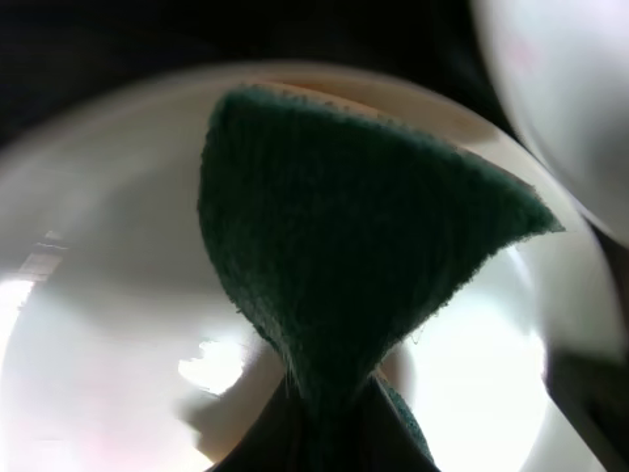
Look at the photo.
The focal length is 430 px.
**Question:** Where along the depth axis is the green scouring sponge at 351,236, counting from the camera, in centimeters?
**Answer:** Maybe 7.5 centimeters.

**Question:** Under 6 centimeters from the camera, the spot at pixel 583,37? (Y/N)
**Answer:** N

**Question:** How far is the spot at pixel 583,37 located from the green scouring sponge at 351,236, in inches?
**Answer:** Somewhere around 3.9 inches.

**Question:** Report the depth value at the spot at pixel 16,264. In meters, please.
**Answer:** 0.105 meters, roughly.

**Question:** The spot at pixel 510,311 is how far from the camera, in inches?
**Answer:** About 5.1 inches from the camera.

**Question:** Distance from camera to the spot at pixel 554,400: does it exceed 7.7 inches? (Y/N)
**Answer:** N

